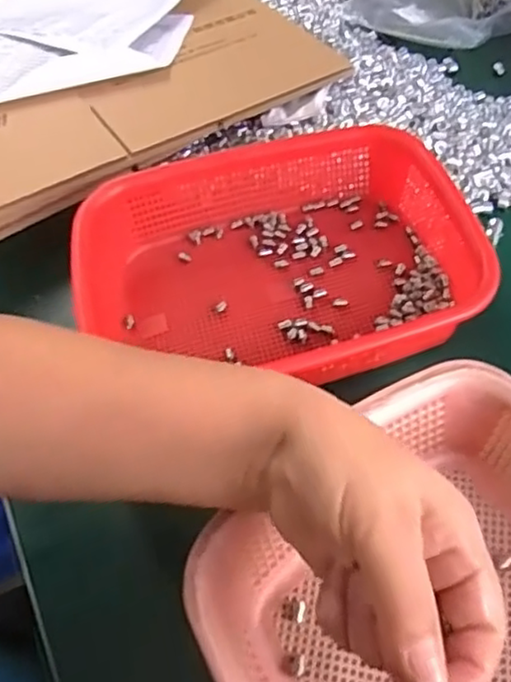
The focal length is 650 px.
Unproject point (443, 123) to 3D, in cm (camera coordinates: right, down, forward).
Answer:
(19.0, -22.1, 61.5)

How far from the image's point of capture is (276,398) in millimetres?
312

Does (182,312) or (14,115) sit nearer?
(182,312)

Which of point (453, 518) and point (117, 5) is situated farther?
point (117, 5)

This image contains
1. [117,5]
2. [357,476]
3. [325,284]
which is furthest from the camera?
[117,5]

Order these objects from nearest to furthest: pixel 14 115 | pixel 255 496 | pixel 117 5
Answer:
pixel 255 496 < pixel 14 115 < pixel 117 5

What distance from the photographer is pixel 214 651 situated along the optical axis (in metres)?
0.33

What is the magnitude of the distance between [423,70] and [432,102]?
0.07 meters

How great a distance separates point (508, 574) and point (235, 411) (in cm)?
20.7

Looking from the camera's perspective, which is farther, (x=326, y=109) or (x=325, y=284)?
(x=326, y=109)

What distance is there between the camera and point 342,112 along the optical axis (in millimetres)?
633

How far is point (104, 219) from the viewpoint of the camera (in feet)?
1.73

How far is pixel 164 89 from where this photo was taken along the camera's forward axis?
0.64 meters

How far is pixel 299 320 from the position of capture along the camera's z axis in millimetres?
508

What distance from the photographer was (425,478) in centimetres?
28.5

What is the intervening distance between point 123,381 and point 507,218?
39.9 cm

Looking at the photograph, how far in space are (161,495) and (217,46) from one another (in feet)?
1.73

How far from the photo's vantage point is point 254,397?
31.5 centimetres

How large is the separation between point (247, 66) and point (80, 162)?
219 millimetres

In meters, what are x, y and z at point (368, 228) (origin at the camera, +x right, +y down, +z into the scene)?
(0.100, -0.101, 0.554)

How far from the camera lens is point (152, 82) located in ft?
2.10

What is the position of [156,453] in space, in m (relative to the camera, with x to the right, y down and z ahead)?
(-0.045, 0.048, 0.328)

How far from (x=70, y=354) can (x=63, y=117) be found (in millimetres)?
361
